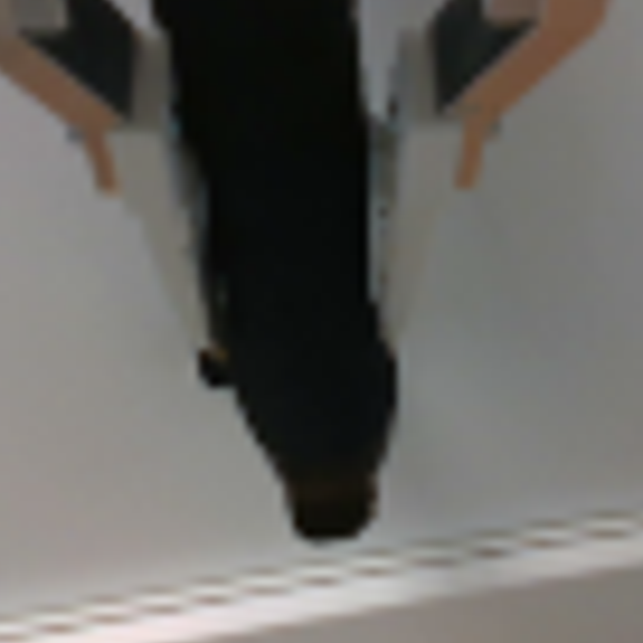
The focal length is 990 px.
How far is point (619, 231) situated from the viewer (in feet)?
1.00

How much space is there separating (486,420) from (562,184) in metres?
0.09

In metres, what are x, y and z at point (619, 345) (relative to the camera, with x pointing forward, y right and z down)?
(0.330, 0.098, 0.008)

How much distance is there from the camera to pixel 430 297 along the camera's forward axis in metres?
0.30

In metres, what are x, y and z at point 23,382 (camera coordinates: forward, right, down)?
(0.282, -0.084, 0.017)

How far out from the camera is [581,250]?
1.005 ft

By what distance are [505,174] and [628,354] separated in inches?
3.43

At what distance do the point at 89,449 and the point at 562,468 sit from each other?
6.45 inches

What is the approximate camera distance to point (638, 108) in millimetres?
284

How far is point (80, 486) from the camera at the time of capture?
0.31m

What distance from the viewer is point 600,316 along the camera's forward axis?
32.2cm

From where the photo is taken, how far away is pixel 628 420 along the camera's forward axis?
0.35 meters

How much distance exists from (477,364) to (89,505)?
0.13 meters

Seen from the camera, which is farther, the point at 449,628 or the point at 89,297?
the point at 449,628

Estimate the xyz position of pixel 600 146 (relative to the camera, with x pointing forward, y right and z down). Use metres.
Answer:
(0.288, 0.081, -0.051)

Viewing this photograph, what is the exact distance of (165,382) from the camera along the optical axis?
0.29 metres

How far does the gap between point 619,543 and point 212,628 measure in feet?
0.48

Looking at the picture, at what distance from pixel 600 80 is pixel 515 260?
0.06 m

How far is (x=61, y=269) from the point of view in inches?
10.44
